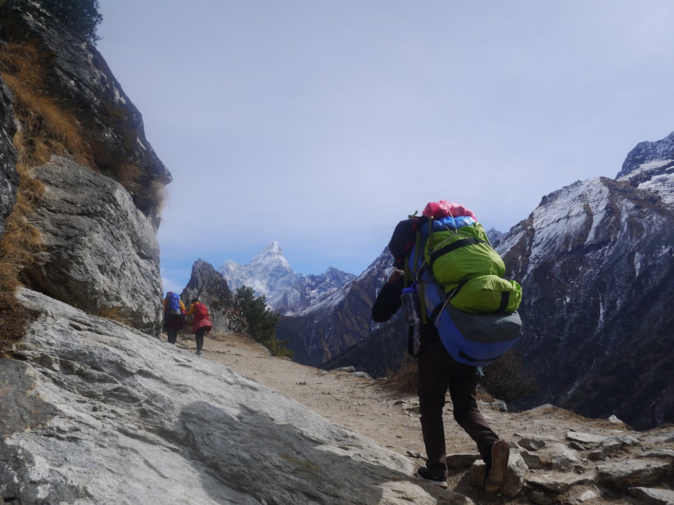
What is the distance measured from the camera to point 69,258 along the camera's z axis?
15.8 ft

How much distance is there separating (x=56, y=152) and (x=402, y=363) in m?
7.54

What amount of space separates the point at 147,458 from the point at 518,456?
280 centimetres

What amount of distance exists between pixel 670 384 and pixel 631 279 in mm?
28425

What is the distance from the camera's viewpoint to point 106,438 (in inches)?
94.4

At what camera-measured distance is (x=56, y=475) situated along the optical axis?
1.88 m

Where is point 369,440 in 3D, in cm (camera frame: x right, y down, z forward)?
(32, 186, 420)

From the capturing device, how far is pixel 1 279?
11.9 ft

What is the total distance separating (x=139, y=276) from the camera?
632cm

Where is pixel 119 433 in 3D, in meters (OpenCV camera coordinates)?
(-1.30, 1.08, 2.54)

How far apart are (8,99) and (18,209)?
3.97 feet

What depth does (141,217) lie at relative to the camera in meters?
7.33

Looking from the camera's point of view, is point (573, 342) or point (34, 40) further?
point (573, 342)

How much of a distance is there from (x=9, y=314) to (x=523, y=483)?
3.98m

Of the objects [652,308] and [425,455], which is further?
[652,308]

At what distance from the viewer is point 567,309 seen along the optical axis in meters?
78.5

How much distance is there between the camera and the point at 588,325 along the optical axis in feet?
246

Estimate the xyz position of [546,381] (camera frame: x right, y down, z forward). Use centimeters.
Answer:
(3436, 2112, 6931)

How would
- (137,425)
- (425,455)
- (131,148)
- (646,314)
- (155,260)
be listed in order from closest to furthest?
(137,425), (425,455), (155,260), (131,148), (646,314)

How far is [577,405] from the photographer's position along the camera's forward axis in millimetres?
58844

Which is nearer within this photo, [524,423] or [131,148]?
[524,423]

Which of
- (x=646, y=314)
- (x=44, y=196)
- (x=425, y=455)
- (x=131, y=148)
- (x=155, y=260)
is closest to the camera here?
(x=425, y=455)

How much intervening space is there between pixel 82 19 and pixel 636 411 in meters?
65.6
